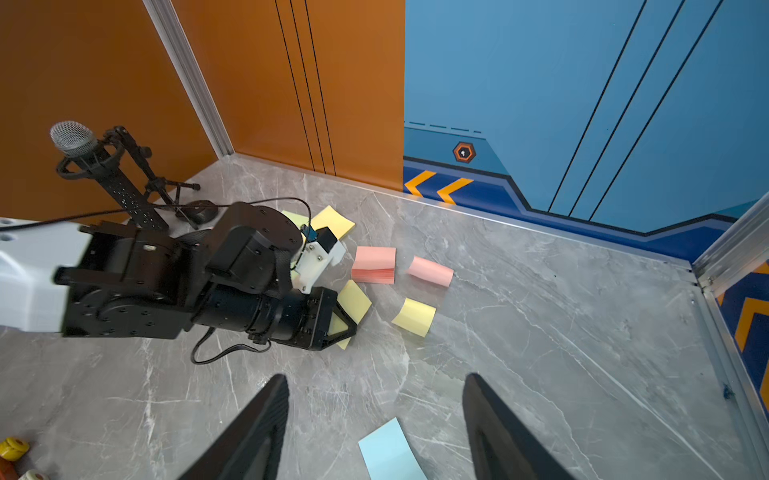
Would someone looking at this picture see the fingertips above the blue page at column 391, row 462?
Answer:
yes
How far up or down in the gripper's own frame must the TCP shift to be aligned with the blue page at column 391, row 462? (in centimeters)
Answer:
down by 26.3
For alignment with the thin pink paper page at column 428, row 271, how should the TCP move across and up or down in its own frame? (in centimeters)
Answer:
right by 9.1 and down by 18.3
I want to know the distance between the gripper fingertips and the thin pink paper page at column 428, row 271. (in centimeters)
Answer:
40.0
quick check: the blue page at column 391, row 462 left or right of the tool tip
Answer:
right
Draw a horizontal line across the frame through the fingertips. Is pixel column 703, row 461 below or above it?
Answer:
below
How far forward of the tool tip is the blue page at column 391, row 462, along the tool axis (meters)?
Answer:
0.102
